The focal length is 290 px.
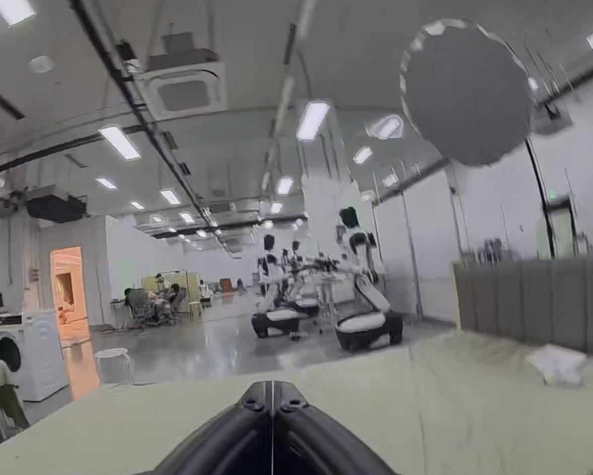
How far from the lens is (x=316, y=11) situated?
414.7cm

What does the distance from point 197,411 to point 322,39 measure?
6197 mm

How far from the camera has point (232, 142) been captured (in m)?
8.36

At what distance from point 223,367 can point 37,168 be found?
8059mm

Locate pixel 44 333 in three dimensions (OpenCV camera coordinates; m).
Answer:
(-2.432, 0.887, 1.940)

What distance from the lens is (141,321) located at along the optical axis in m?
6.31

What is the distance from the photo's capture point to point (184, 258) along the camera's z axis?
8573 millimetres

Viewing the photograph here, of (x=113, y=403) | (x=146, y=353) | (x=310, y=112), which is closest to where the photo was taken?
(x=113, y=403)

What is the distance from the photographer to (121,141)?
405.2 cm

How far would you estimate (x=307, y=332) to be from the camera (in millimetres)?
4119

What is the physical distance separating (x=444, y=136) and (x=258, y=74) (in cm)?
550.0

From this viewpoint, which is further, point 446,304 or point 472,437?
point 446,304

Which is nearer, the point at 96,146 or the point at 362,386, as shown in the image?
the point at 362,386

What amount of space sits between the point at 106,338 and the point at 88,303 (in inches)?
67.12

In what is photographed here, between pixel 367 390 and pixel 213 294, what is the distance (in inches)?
311.06

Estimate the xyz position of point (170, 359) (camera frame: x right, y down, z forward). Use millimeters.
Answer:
(-1728, 1677, 3461)

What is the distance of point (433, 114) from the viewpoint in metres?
1.49

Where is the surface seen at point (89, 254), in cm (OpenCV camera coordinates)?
(-557.9, 37.8, 638.4)

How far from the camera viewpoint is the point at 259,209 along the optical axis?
9.65 m

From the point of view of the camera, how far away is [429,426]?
566 mm

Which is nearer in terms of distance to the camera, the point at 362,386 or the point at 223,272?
the point at 362,386

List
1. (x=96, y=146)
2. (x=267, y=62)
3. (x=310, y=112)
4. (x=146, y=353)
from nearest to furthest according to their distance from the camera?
(x=146, y=353)
(x=310, y=112)
(x=267, y=62)
(x=96, y=146)

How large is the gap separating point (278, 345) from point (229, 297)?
496.5cm
